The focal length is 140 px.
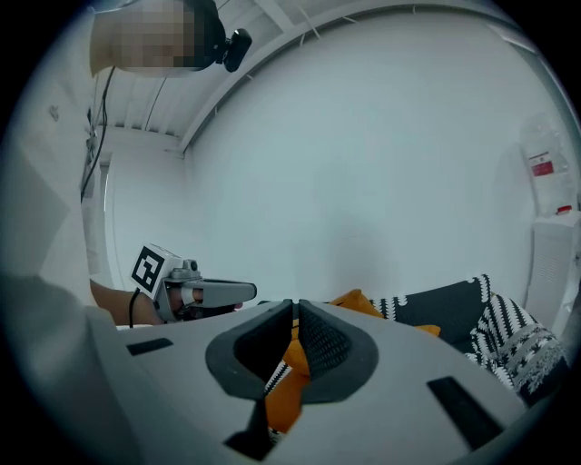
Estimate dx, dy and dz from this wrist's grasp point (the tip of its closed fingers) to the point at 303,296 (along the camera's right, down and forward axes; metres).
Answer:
(0.089, 0.388, 0.773)

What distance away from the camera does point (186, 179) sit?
4.906 ft

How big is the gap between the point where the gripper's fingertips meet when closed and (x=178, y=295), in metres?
0.158

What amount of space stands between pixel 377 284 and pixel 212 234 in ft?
4.995

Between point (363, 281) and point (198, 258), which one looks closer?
point (363, 281)

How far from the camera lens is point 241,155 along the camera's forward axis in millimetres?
1041

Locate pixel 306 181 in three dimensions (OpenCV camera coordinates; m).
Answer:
(0.088, -0.302, 0.785)

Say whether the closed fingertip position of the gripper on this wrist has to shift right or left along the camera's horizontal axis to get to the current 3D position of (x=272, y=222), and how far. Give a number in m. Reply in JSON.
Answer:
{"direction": "left", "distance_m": 0.123}

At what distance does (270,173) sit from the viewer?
2.987ft

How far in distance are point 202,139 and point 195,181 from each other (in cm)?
54.7

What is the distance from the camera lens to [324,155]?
71.1 cm

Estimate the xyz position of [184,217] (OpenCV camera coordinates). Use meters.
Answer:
(-1.304, -0.174, 1.421)

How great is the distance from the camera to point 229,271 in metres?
1.285

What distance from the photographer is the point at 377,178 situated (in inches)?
23.19

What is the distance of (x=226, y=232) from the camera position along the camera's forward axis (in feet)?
4.035

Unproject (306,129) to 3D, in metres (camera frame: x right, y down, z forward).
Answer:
(0.093, -0.644, 0.742)

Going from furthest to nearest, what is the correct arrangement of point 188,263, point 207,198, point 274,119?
point 207,198
point 274,119
point 188,263

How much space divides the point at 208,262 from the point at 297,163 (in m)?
1.487

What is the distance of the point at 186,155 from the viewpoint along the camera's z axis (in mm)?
1494

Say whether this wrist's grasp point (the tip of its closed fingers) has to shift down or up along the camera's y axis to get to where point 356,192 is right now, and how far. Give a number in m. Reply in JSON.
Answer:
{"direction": "up", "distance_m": 0.257}

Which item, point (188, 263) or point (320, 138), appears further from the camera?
point (320, 138)

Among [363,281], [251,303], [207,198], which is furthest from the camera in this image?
[207,198]

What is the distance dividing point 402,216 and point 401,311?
0.467 m

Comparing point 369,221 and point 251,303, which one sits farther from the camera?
point 251,303

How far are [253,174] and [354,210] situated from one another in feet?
2.528

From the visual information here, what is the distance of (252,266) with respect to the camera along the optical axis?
1.095m

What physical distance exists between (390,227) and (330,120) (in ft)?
2.250
